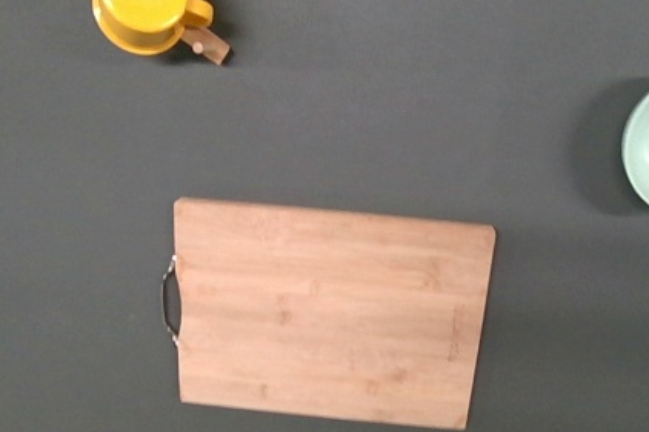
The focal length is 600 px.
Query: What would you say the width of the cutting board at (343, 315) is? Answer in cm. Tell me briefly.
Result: Approximately 32.4 centimeters.
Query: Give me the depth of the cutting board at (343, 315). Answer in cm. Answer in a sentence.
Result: The depth is 64.2 centimeters.
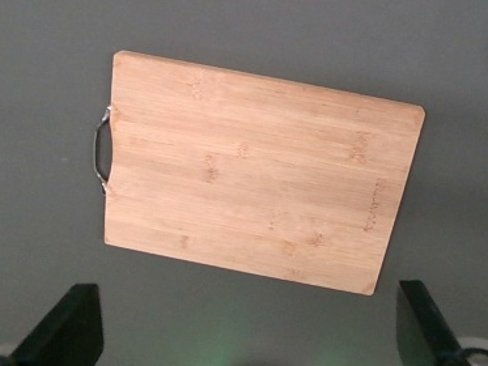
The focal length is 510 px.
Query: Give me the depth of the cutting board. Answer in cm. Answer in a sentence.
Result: The depth is 56.4 centimeters.
